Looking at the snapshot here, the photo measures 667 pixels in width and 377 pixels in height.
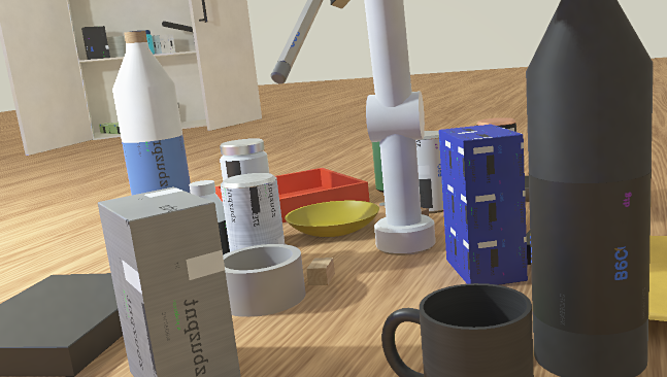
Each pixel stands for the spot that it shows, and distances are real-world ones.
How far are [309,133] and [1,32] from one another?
1.053 meters

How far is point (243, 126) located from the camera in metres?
2.489

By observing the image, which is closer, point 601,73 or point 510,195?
point 601,73

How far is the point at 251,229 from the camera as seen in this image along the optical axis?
0.725 metres

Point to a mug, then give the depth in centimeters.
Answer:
(471,362), 38.2 centimeters

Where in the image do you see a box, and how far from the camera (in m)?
(36, 332), 0.596 m

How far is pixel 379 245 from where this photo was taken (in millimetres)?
800

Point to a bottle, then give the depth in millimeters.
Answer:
(590, 182), 423 millimeters

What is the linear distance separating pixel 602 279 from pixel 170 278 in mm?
316

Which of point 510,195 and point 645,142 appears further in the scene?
point 510,195

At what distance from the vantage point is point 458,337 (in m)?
0.382

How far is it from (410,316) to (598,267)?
0.139 meters

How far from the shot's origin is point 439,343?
0.392 m

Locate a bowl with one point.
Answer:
[332,216]

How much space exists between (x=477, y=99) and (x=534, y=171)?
90.47 inches

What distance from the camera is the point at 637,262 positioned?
1.436ft

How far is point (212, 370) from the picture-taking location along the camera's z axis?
499 millimetres

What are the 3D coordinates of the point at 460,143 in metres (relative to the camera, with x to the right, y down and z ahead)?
(0.130, -0.046, 0.632)

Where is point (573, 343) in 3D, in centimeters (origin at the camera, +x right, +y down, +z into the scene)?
(18.0, 11.7, 45.6)

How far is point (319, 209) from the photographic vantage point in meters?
0.979
